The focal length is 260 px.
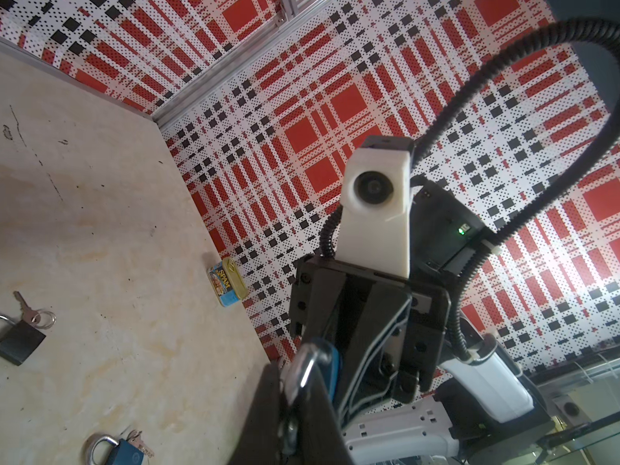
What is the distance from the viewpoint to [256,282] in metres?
0.76

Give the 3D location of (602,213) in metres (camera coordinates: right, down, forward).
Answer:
(0.640, -0.040, 0.634)

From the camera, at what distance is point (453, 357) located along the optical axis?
27.0 centimetres

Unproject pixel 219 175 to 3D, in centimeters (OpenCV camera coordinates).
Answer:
(-26.3, -15.5, 74.9)

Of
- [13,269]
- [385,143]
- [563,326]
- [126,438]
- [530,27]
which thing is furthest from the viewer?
[563,326]

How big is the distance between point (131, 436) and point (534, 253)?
32.91 inches

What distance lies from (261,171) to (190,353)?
0.46m

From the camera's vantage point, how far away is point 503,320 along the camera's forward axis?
2.235 ft

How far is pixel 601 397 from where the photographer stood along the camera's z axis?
0.64 m

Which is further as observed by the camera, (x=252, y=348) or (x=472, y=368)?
(x=252, y=348)

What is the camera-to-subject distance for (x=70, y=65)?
49.3cm

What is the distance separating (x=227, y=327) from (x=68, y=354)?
32.4cm

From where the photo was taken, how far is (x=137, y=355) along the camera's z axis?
0.36 m

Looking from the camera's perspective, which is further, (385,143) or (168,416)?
(168,416)

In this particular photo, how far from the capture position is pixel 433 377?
171 mm

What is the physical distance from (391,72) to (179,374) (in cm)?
75.7

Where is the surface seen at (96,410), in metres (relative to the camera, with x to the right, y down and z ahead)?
(-0.245, 0.191, 0.288)

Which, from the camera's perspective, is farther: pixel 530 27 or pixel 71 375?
pixel 530 27

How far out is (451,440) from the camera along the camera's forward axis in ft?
1.29

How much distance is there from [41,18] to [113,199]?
0.31 metres

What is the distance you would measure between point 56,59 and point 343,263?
668mm

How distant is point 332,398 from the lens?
0.11 meters

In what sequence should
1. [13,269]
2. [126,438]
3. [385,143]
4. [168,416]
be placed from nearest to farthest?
1. [385,143]
2. [13,269]
3. [126,438]
4. [168,416]
